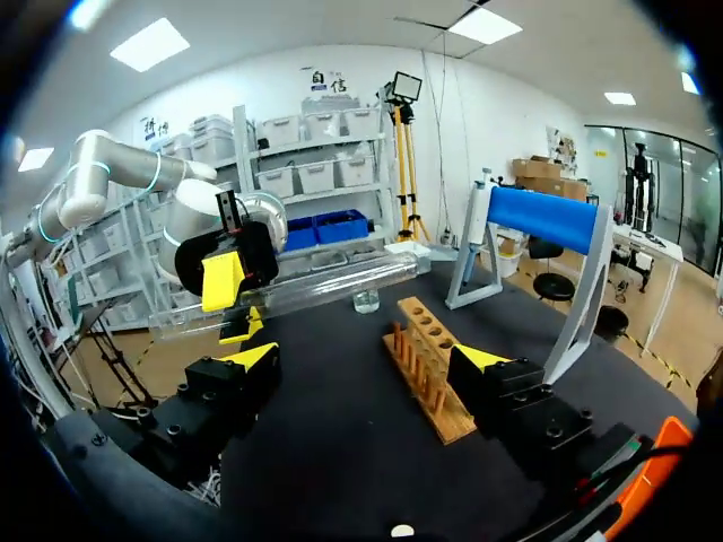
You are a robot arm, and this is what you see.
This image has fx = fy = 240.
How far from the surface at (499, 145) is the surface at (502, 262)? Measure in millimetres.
About 1820 millimetres apart.

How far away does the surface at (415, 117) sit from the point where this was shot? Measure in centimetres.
Somewhere near 225.3 centimetres.

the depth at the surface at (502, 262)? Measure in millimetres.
It's roughly 2027 millimetres from the lens.

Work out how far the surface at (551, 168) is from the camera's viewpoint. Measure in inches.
The camera is 101.8 inches from the surface at (551, 168).

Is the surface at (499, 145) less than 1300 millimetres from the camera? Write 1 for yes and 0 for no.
0

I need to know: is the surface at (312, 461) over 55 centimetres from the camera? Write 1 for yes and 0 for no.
0

